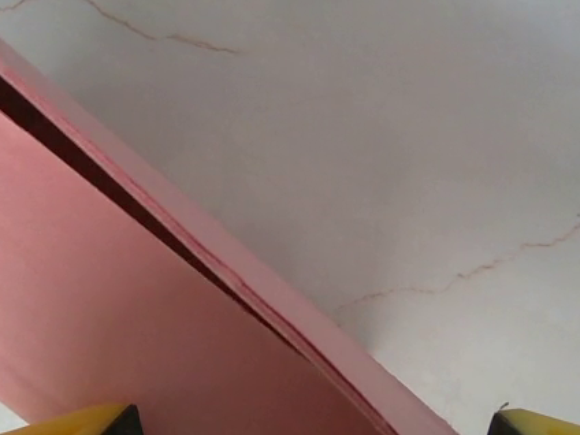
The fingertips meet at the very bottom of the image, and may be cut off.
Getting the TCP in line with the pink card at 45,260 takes 4.6 centimetres left and 2.8 centimetres up.
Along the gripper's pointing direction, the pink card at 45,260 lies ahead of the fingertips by 1.2 centimetres.
